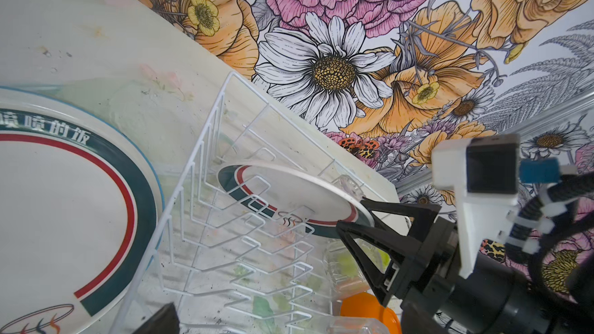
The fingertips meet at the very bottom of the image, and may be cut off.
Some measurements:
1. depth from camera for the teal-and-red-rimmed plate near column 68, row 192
About 8.2 inches
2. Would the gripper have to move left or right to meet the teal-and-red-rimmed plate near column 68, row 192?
Left
